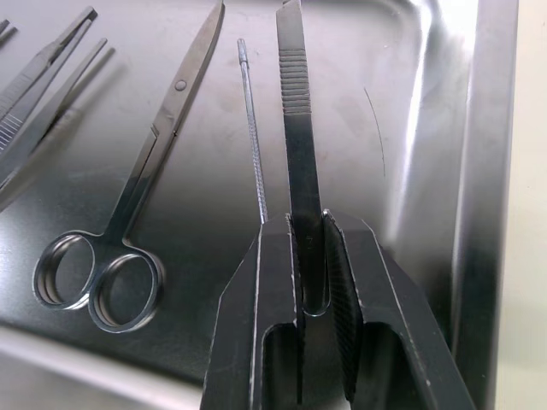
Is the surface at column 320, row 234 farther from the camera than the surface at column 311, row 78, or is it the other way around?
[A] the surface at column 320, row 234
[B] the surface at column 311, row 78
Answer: [B] the surface at column 311, row 78
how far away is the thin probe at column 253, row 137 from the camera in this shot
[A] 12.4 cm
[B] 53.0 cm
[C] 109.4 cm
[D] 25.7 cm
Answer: [A] 12.4 cm
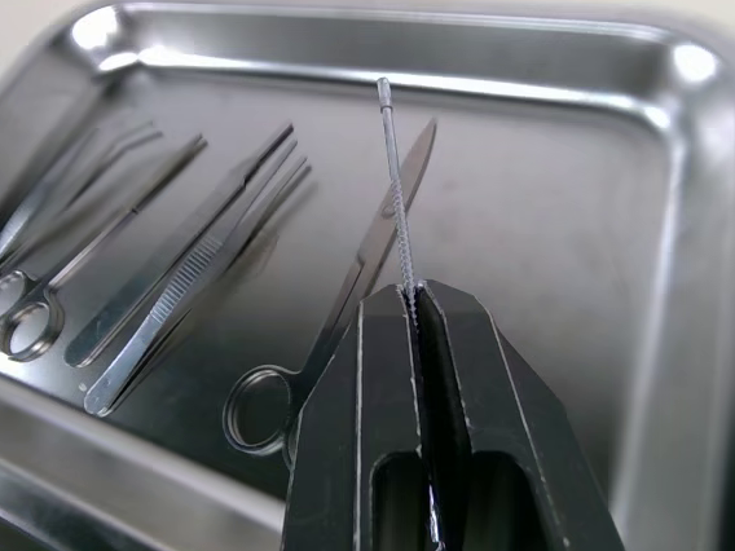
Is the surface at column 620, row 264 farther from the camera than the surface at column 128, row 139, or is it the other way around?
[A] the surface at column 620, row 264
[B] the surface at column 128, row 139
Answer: [B] the surface at column 128, row 139
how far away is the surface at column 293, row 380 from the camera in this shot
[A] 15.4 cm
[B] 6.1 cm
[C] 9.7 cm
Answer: [A] 15.4 cm
